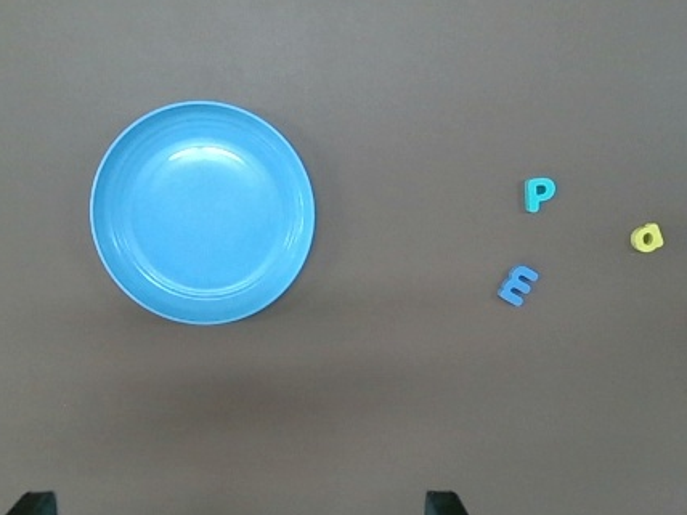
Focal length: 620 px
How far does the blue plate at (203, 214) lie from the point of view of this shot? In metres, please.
It's 0.559 metres away.

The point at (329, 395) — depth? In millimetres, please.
607 millimetres.

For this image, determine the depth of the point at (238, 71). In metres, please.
The camera is 0.549 metres from the point at (238, 71).

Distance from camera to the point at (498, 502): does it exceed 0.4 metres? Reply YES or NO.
YES

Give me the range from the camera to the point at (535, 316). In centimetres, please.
Depth: 62.1 centimetres.

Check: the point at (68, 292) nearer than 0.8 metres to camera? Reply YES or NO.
YES

